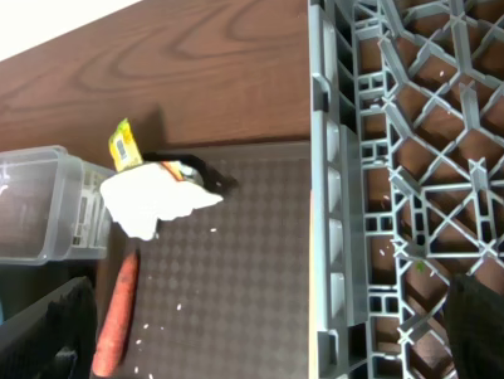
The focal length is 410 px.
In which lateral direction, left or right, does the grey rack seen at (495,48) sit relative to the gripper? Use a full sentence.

For alignment with the grey rack seen at (495,48), the direction of travel is right.

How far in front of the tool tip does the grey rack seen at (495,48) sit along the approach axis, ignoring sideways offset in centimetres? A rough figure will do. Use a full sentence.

The along-axis distance from the fingertips to the grey rack seen at (495,48) works out to 29 cm.

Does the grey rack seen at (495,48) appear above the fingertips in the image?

Yes.

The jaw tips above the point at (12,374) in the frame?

Yes.

